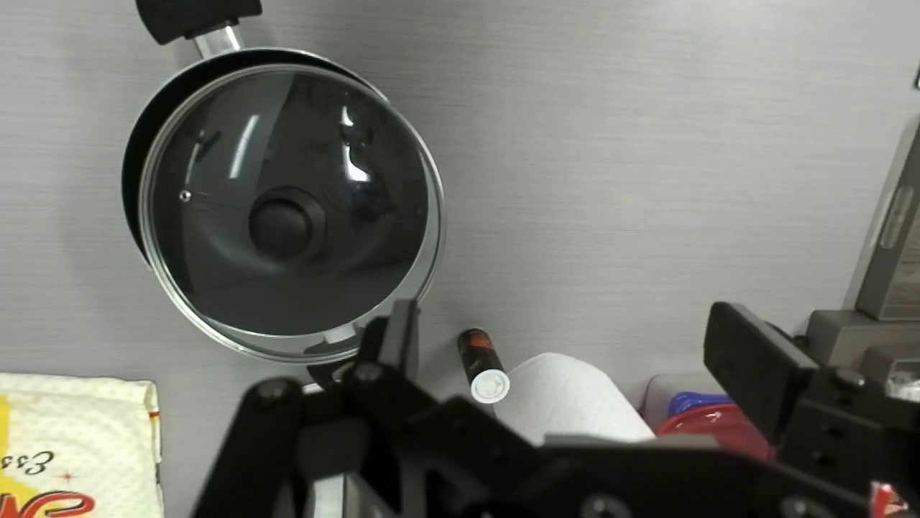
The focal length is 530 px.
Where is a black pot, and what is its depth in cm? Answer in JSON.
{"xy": [157, 118], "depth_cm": 39.6}
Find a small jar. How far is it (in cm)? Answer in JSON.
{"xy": [477, 352], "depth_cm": 55.9}
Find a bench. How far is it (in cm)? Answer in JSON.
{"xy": [610, 180], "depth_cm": 58.2}
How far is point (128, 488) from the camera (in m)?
0.611
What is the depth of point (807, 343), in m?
0.702
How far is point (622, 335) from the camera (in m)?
0.660
